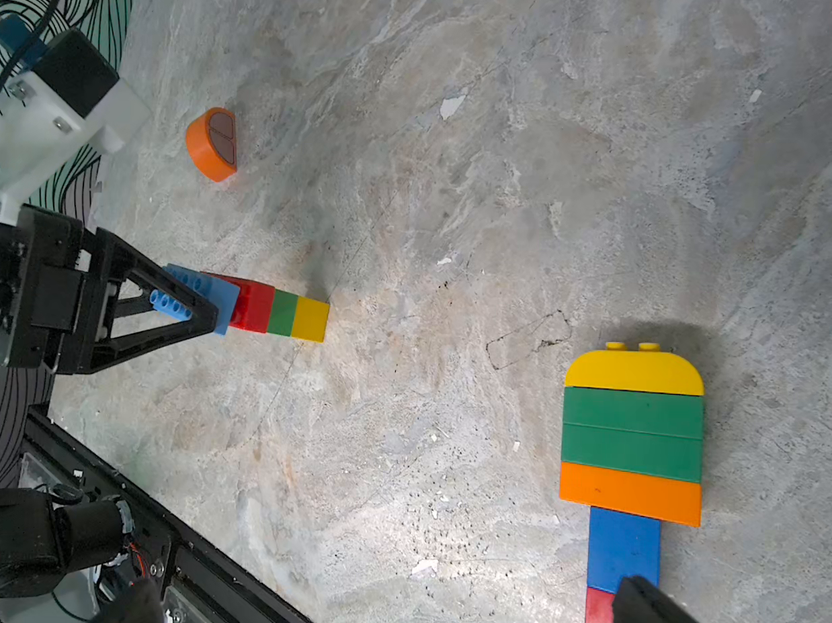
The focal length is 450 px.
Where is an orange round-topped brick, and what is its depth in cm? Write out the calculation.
Pixel: (212, 144)
Edges: (186, 145), (236, 145)
Span in the image = 236 - 186 = 50 px
Real span ≈ 5.0 cm
Distance from the camera = focal length × real span / span in the image = 450 × 5.0 / 50 = 45.0 cm
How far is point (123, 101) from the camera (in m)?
0.23
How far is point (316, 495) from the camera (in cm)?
37.8
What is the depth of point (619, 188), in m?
0.28
